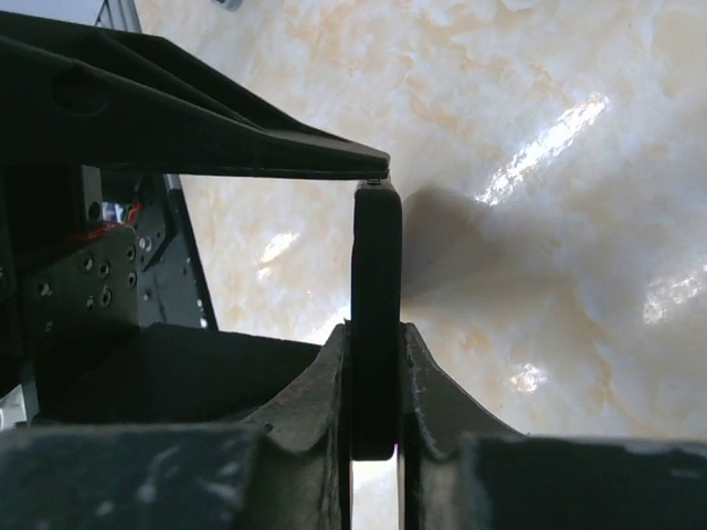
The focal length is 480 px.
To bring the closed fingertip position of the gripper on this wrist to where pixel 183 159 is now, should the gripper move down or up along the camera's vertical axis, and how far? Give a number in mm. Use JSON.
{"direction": "up", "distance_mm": 44}

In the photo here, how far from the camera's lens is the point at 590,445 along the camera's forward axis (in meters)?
0.033

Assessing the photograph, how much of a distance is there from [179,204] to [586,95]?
37.8cm

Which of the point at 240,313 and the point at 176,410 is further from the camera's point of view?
the point at 240,313

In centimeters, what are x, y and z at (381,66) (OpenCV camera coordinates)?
(1.7, -11.7, 28.1)

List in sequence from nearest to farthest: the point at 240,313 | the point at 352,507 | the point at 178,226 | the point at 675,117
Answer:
the point at 352,507 < the point at 675,117 < the point at 240,313 < the point at 178,226

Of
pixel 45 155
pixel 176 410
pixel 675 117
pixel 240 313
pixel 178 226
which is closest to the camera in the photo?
pixel 45 155

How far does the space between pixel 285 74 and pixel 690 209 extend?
281 mm

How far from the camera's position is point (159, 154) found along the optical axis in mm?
100

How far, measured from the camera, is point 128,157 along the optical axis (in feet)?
0.317

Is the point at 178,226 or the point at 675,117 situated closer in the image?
the point at 675,117

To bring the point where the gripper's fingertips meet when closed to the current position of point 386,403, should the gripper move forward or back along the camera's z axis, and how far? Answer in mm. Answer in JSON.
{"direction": "back", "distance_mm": 35}

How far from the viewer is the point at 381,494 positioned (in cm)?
26.0

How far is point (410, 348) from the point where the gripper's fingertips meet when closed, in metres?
0.034

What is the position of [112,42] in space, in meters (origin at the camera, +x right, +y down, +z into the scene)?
(-0.059, -0.055, 0.122)

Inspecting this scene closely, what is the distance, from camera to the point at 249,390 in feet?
0.488

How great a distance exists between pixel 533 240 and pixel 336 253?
0.425ft

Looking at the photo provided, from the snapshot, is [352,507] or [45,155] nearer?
[352,507]

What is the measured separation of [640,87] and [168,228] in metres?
0.402

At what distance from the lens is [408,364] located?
105 millimetres

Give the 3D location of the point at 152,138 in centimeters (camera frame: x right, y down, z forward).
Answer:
(-4.0, -2.5, 9.8)

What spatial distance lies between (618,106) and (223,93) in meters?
0.150

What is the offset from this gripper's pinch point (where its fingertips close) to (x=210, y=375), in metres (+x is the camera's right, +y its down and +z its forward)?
(-0.053, 0.014, 0.006)

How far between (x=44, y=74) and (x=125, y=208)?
1.535 feet

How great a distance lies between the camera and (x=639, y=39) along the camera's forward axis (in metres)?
0.178

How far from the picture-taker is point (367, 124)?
0.286m

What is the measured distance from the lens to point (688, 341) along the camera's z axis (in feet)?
0.525
